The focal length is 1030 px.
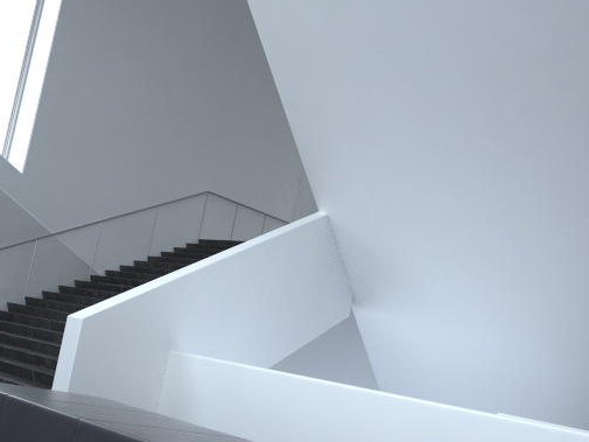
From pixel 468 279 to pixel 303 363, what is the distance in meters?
10.6

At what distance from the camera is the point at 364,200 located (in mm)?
15461

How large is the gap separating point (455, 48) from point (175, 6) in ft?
39.3

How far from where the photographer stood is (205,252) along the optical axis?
21.7 metres

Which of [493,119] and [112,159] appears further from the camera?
[112,159]

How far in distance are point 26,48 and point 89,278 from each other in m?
4.61

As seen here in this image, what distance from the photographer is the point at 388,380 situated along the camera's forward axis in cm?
1959

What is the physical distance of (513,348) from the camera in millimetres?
14656

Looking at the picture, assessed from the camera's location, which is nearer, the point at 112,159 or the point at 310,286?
the point at 310,286

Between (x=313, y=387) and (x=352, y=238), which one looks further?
(x=352, y=238)

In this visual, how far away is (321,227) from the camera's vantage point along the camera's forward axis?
1676 centimetres

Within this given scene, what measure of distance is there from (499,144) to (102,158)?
10.9 m

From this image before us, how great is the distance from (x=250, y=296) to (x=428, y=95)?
432 centimetres

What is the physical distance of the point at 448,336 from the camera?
16.2 m

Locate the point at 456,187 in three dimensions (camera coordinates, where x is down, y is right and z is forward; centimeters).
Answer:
(-43, 206, 1310)

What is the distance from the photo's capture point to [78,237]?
20.3 metres

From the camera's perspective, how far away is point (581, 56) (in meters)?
9.77

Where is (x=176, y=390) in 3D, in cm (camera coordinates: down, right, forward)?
(211, -147, 1287)

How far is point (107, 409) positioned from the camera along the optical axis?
26.8 ft

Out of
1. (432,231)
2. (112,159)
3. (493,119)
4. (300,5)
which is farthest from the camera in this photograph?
(112,159)

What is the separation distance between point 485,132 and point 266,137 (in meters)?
13.5

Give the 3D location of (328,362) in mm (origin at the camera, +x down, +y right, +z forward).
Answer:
(3262, 784, 23843)

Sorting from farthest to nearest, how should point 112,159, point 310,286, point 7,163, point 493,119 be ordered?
point 112,159
point 7,163
point 310,286
point 493,119
